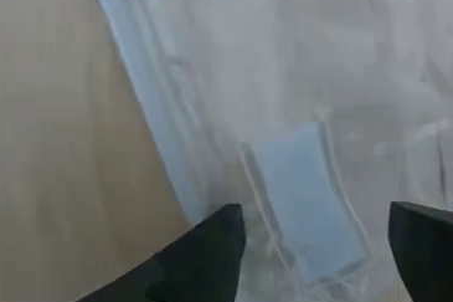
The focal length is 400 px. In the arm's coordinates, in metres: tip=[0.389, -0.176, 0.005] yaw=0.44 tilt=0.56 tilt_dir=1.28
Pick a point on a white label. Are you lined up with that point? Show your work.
White label: pixel (304, 203)
Going straight down, the gripper lands at: (314, 217)
Offset right in the picture ≈ 0.002 m
Offset up in the picture ≈ 0.002 m
Picture right, in the arm's axes = (cos(yaw), sin(yaw)) = (cos(0.44), sin(0.44)) = (0.905, 0.426)
Picture up, in the arm's axes = (-sin(yaw), cos(yaw)) = (-0.426, 0.905)
Move = offset right * picture right + offset up * picture up = 0.002 * (0.905, 0.426) + 0.002 * (-0.426, 0.905) = (0.001, 0.003) m
Target = tip + move = (0.389, -0.176) + (0.001, 0.003) = (0.390, -0.173) m
Distance to move = sqrt(0.001^2 + 0.003^2) = 0.003 m
Lined up (within 0.02 m)? 0.003 < 0.02, so yes
